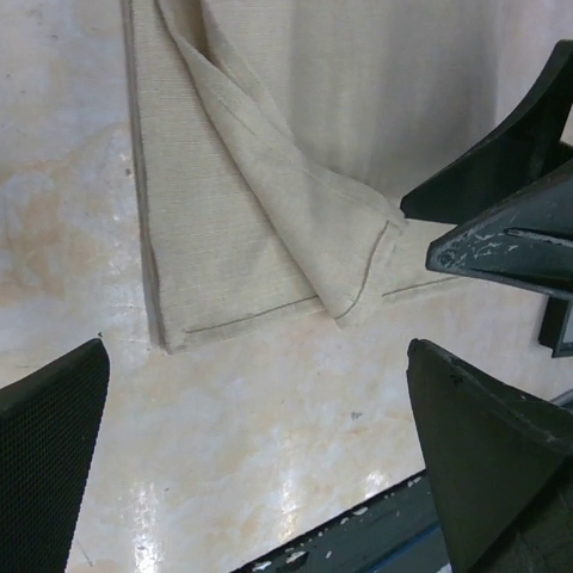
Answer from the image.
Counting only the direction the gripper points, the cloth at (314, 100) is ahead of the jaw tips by 17.0 cm.
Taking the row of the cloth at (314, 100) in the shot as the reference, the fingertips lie below it.
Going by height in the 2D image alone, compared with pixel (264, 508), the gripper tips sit higher.
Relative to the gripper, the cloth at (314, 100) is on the right.
